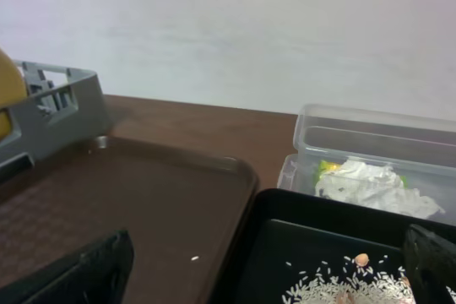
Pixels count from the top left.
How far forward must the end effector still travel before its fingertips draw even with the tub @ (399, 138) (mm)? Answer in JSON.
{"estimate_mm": 286}

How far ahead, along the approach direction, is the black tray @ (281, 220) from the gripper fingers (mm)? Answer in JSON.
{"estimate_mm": 195}

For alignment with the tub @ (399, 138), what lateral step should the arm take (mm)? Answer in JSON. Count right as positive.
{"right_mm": 192}

